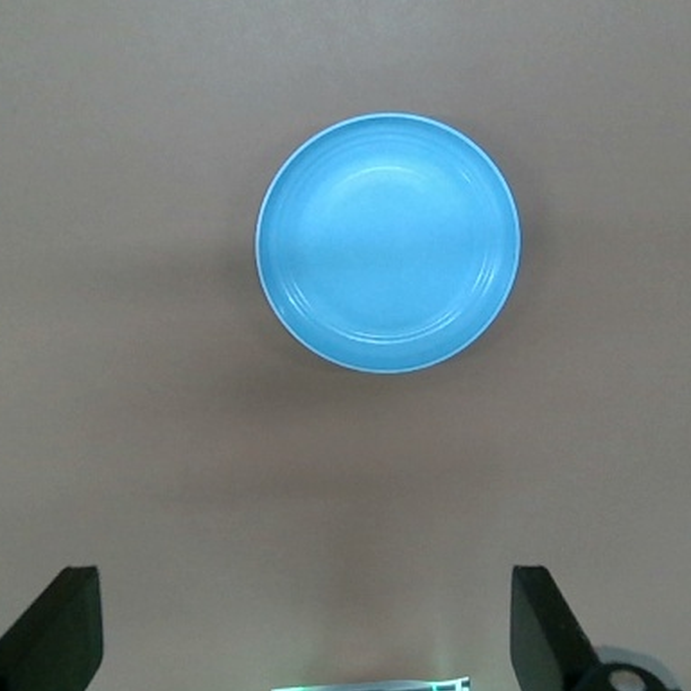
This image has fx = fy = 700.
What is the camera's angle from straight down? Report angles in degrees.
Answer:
20
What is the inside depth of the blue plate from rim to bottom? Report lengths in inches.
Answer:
0.8
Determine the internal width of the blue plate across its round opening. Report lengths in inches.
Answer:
7.3
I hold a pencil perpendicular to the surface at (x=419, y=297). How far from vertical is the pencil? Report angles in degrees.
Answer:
2
